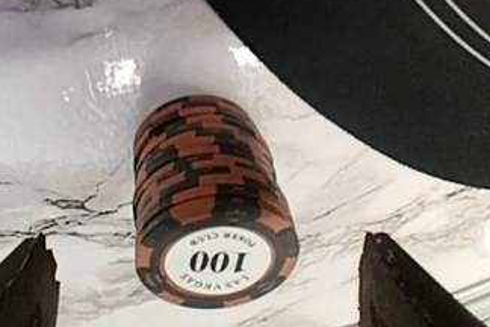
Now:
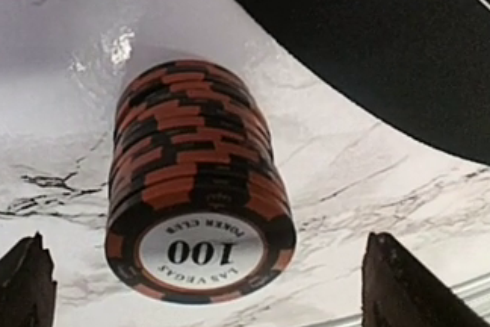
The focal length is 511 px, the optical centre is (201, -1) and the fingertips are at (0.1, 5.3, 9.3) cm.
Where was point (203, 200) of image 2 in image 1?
[222, 216]
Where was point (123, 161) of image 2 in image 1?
[148, 184]
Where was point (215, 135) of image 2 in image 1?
[229, 161]
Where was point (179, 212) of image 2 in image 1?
[201, 227]
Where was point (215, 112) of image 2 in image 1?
[228, 141]
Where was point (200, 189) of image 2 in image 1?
[220, 207]
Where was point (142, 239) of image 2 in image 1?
[169, 251]
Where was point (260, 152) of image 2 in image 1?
[267, 174]
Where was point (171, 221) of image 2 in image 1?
[194, 235]
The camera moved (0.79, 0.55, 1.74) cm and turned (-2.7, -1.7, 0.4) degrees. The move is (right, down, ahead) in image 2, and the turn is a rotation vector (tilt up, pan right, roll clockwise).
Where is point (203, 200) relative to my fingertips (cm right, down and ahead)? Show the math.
In image 1: (222, 216)
Lens distortion: significant, but it mostly cancels in the depth
With the camera's turn undone = (222, 216) rotated by (2.7, 1.7, -0.4) degrees = (238, 188)
Parallax in x = 238 − 203 = 35 px
Pixels from centre = 238 − 201 = 37 px
Depth = (focal length × move right − pixels from centre × move ahead) ÷ parallax = (511 × 0.79 − 37 × 1.74) ÷ 35 = (403.69 − 64.38) ÷ 35 = 339.31 ÷ 35 = 9.7 cm
Right of the camera ≈ 0.0 cm
Down from the camera ≈ 4.0 cm
From the fingertips = (right, down, depth) − fingertips = (0.0, 4.0, 9.7) − (0.1, 5.3, 9.3) = (-0.1, -1.3, 0.4) cm
Between the fingers? maybe
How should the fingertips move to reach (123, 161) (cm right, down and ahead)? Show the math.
In image 1: (148, 184)
Lens distortion: small
With the camera's turn undone = (148, 184) rotated by (2.7, 1.7, -0.4) degrees = (165, 157)
Parallax in x = 165 − 123 = 42 px
Pixels from centre = 165 − 201 = -36 px
Depth = (focal length × move right − pixels from centre × move ahead) ÷ parallax = (511 × 0.79 − (-36) × 1.74) ÷ 42 = (403.69 − (-62.64)) ÷ 42 = 466.33 ÷ 42 = 11.1 cm
Right of the camera ≈ -1.8 cm
Down from the camera ≈ 3.7 cm
From the fingertips = (right, down, depth) − fingertips = (-1.8, 3.7, 11.1) − (0.1, 5.3, 9.3) = (-1.9, -1.6, 1.8) cm
Between the fingers? no
